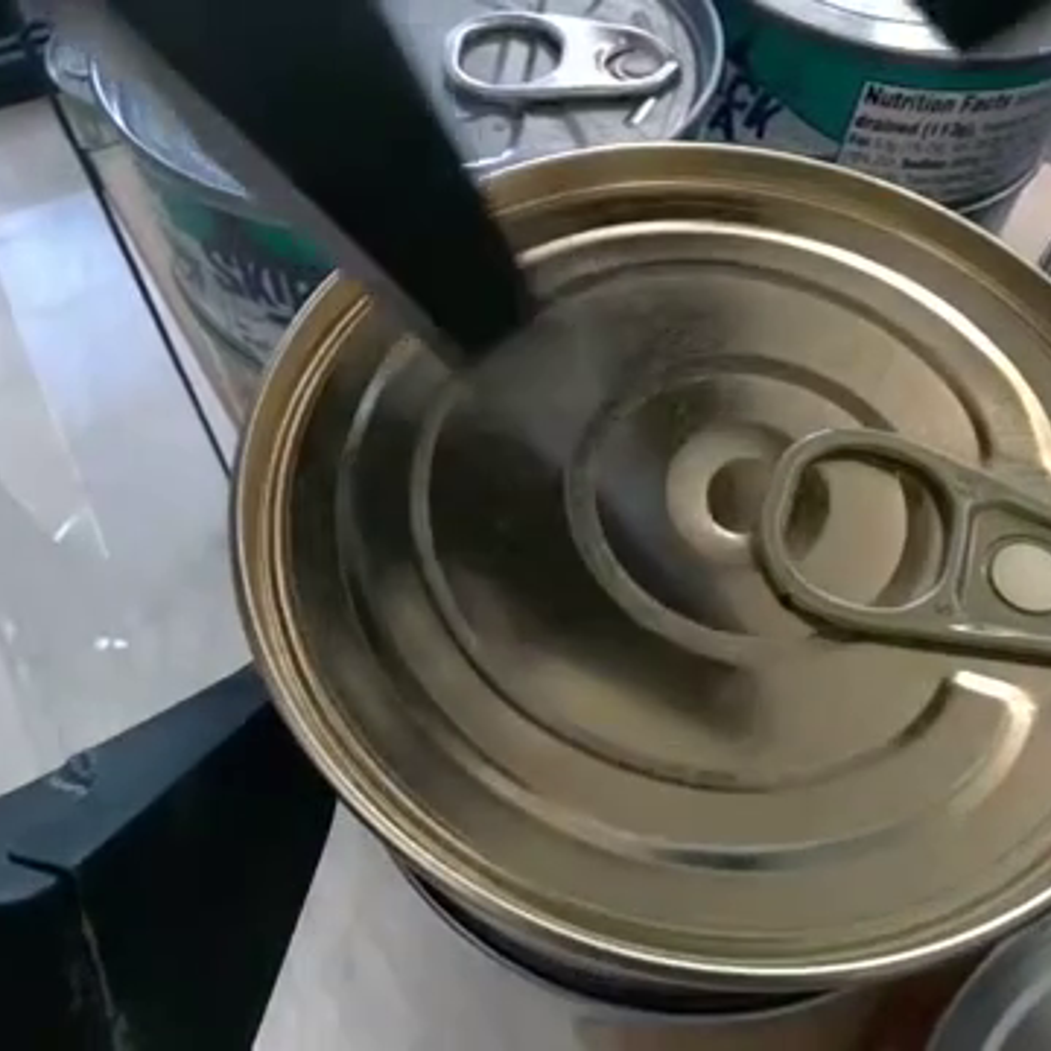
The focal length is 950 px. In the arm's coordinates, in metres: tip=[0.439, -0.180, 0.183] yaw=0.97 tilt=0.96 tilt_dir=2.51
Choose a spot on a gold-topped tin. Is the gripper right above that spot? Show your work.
Gold-topped tin: pixel (722, 556)
Going straight down, the gripper lands at: (709, 688)
Error right in the image ≈ -0.004 m
Error up in the image ≈ -0.004 m
Image right, in the arm's axes = (cos(yaw), sin(yaw)) = (cos(0.97), sin(0.97)) = (0.565, 0.825)
Image up, in the arm's axes = (-sin(yaw), cos(yaw)) = (-0.825, 0.565)
Move = error right × image right + error up × image up = -0.004 × (0.565, 0.825) + (-0.004) × (-0.825, 0.565) = (0.001, -0.006) m
New position = tip + move = (0.439, -0.180) + (0.001, -0.006) = (0.440, -0.186) m
Length of the move = √(0.001² + (-0.006)²) = 0.006 m
Lined up (within 0.02 m)? 0.006 < 0.02, so yes
